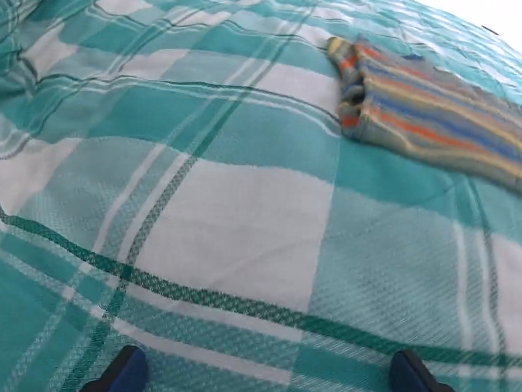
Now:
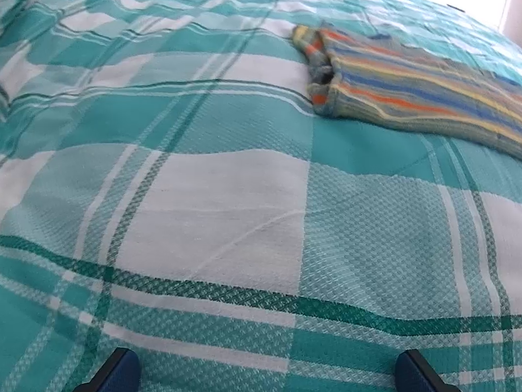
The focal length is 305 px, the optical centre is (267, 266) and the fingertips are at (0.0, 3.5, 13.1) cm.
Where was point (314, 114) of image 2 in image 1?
[342, 136]
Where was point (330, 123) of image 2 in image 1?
[357, 147]
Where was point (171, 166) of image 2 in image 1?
[197, 173]
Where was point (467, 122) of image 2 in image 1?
[488, 161]
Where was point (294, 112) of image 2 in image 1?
[322, 133]
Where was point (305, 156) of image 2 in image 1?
[329, 179]
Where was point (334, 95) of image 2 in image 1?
[364, 122]
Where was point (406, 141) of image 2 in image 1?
[428, 174]
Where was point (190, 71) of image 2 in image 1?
[223, 74]
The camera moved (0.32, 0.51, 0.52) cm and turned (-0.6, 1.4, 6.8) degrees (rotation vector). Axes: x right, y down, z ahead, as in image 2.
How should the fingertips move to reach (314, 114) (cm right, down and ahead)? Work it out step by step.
Same point in image 1: (342, 136)
Lens distortion: too large to triangulate
Depth by eye ~ 17.6 cm
Right of the camera ~ 3.0 cm
Down from the camera ~ -9.7 cm
From the fingertips = (right, down, depth) - fingertips = (3.0, -9.7, 17.6) - (0.0, 3.5, 13.1) = (3.0, -13.2, 4.5) cm
Between the fingers? no
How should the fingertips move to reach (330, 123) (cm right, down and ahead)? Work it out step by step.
Same point in image 1: (357, 147)
Lens distortion: too large to triangulate
Depth by eye ~ 17.0 cm
Right of the camera ~ 3.9 cm
Down from the camera ~ -8.8 cm
From the fingertips = (right, down, depth) - fingertips = (3.9, -8.8, 17.0) - (0.0, 3.5, 13.1) = (3.9, -12.3, 3.9) cm
Between the fingers? no
